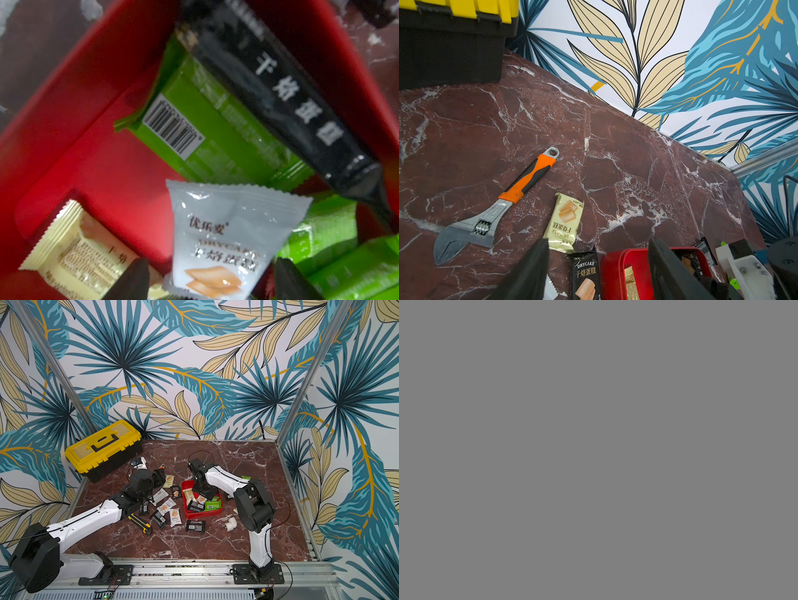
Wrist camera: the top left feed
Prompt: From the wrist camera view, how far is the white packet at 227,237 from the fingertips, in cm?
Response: 1.5 cm

